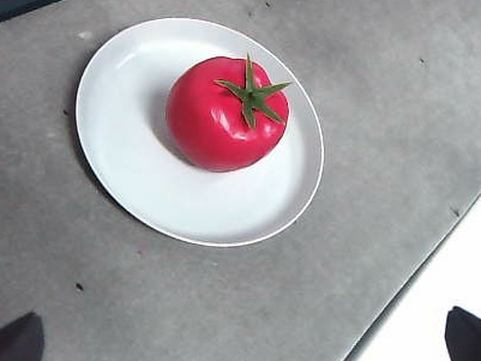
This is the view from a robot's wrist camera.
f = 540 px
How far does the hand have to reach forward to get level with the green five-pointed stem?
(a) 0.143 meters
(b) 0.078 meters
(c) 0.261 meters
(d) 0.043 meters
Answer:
(c) 0.261 meters
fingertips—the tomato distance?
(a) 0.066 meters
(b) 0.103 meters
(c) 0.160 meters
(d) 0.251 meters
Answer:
(d) 0.251 meters
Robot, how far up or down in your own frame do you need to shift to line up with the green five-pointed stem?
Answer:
Up: 0.004 meters
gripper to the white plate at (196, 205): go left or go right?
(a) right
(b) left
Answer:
(b) left
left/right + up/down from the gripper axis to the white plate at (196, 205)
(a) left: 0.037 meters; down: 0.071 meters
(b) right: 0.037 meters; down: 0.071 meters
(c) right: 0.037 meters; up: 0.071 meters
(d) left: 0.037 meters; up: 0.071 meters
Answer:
(a) left: 0.037 meters; down: 0.071 meters
